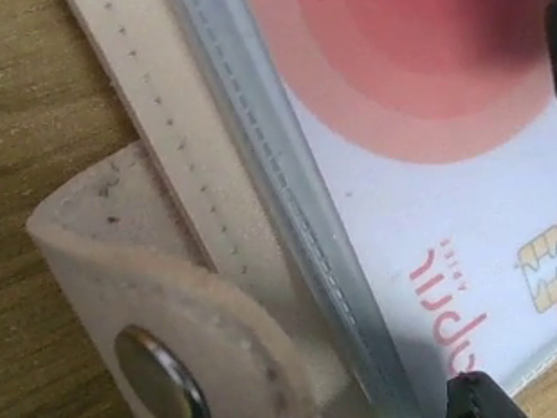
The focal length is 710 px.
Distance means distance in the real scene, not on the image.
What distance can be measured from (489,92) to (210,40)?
0.04 meters

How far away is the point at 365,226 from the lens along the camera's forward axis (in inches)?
3.58

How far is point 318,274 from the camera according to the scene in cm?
9.1

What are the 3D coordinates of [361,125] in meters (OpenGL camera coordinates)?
(0.011, 0.011, -0.088)

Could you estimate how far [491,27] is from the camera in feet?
0.30

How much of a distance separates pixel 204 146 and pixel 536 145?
47mm

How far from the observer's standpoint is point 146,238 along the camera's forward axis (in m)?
0.09

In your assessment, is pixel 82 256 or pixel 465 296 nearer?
pixel 82 256

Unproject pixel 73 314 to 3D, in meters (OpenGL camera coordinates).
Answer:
(-0.025, -0.013, -0.090)

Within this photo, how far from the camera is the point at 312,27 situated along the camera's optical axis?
84 mm

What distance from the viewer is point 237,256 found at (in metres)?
0.09

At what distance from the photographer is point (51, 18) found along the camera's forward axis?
0.274ft

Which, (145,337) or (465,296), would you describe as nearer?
(145,337)

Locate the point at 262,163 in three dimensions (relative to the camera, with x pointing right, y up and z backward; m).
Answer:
(-0.002, 0.006, -0.086)

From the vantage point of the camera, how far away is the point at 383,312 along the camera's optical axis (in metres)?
0.09

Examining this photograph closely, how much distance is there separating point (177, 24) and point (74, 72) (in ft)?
0.04

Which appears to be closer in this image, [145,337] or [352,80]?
[145,337]

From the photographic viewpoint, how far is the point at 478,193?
0.314 ft

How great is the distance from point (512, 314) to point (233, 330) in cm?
5.6

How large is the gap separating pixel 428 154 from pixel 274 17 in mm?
27
